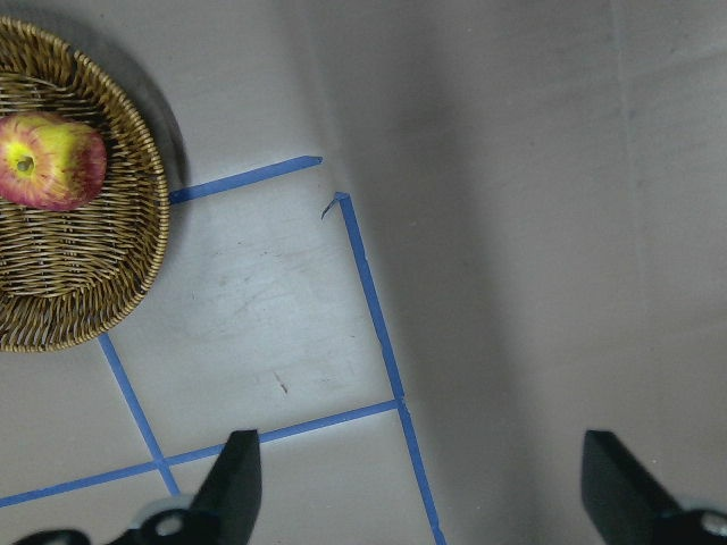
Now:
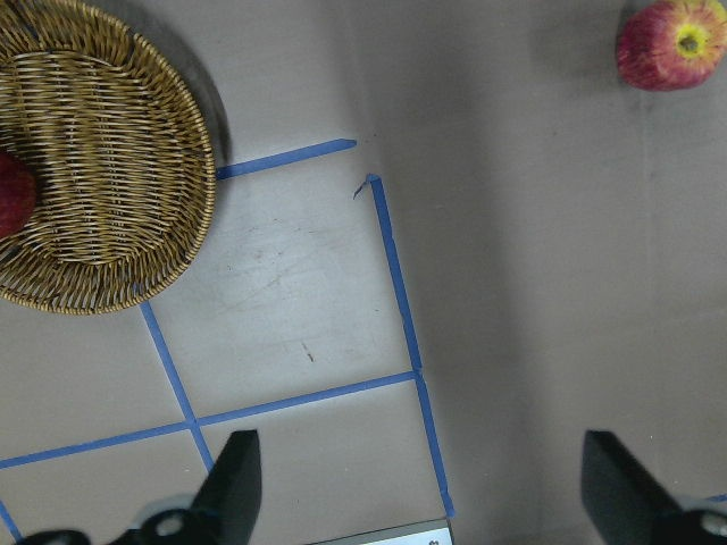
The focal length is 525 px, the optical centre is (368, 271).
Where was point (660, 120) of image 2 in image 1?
[644, 125]
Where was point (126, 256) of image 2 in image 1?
[81, 287]
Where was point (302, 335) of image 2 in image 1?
[274, 365]
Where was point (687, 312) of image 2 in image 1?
[684, 327]
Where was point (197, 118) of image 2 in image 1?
[146, 138]
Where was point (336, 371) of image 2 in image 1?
[312, 403]
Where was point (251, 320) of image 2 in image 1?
[218, 352]
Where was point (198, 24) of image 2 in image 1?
[147, 39]
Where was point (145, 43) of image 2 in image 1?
[87, 61]
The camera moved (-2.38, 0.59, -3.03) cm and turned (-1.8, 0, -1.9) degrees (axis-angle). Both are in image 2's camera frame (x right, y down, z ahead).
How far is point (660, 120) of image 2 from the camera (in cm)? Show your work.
Match in image 1: (644, 125)
Lens distortion: small
With the camera's turn undone = (644, 125) rotated by (1.8, 0, 1.9) degrees = (651, 116)
Shift in x = 651 - 660 = -9 px, too small to triangulate
Depth by eye ≈ 45.4 cm
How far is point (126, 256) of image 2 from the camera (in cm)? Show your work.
Match in image 1: (81, 287)
Lens distortion: small
With the camera's turn undone = (81, 287) rotated by (1.8, 0, 1.9) degrees = (81, 261)
Shift in x = 81 - 126 = -45 px
Pixels from centre = 81 - 368 = -287 px
Depth = (focal length · move right - pixels from centre · move ahead) / shift = (525 · (-2.38) - (-287) · (-3.03)) / (-45) = (-1249.5 - 869.61) / (-45) = -2119.11 / (-45) = 47.1 cm
